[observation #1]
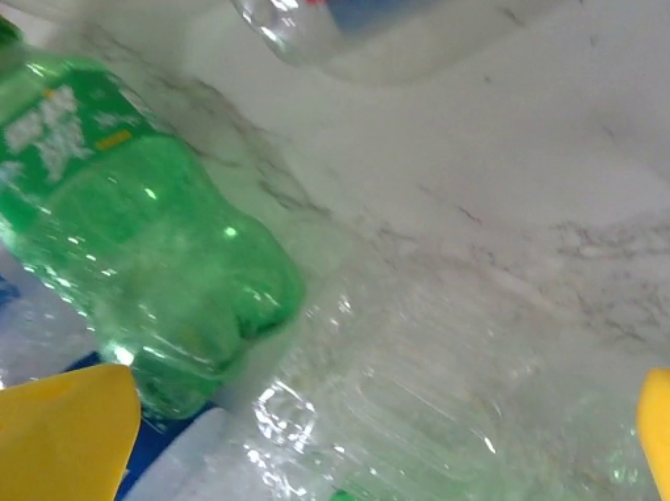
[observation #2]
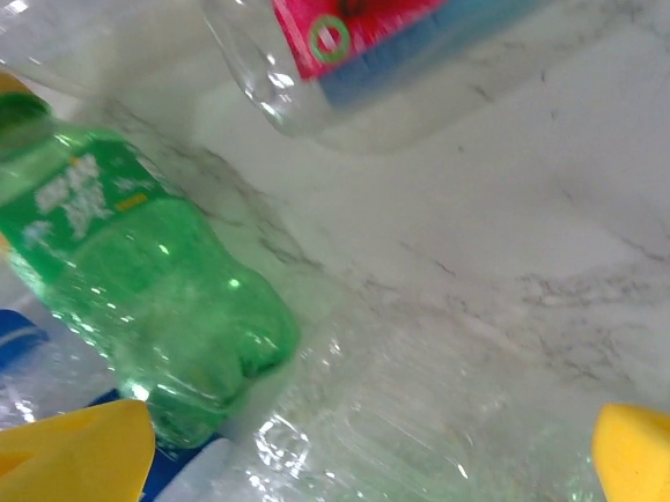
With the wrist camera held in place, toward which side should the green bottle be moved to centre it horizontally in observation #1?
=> right
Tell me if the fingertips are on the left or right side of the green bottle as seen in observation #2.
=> right
